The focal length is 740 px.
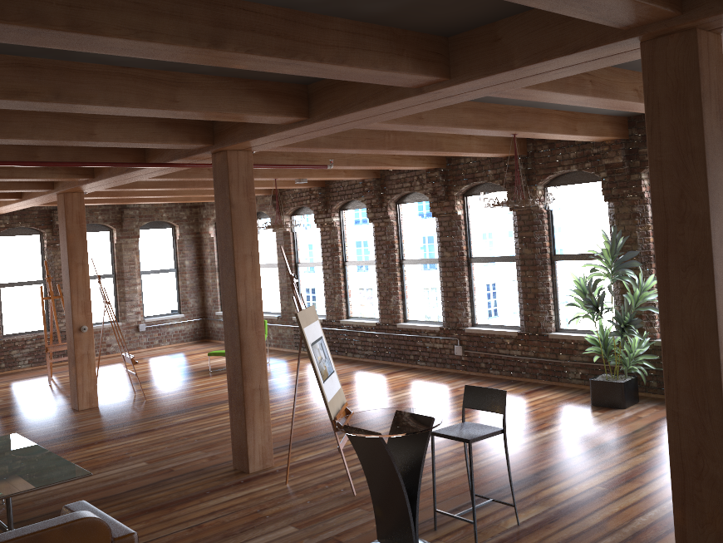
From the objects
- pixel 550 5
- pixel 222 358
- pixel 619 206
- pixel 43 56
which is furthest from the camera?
pixel 222 358

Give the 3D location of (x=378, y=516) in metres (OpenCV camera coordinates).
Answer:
(0.11, 1.69, 5.17)

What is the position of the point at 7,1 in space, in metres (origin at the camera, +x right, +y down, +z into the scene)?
(-1.42, -1.08, 2.86)

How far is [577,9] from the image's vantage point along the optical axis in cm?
329

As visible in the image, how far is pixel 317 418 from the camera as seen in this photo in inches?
356

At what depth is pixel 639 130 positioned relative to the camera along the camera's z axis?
883 centimetres

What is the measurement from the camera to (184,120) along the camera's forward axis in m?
6.60

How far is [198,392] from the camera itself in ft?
36.6

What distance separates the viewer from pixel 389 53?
168 inches

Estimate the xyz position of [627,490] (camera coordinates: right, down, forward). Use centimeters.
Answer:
(213, 174, 606)

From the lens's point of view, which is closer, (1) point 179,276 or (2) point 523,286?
(2) point 523,286

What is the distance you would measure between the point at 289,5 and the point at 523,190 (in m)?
4.12

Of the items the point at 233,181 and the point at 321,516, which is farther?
the point at 233,181

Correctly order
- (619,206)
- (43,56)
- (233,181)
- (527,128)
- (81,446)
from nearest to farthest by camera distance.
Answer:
(43,56)
(233,181)
(527,128)
(81,446)
(619,206)

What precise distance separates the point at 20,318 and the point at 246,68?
40.9 feet

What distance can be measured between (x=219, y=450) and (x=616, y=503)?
4.07 meters

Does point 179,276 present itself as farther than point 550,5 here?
Yes

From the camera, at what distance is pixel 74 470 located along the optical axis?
5.58 meters

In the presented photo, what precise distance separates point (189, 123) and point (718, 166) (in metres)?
4.53

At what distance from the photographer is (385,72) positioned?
14.0ft

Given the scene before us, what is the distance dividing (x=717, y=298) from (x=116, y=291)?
14066mm

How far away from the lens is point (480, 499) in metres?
6.05

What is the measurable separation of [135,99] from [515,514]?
3961 mm
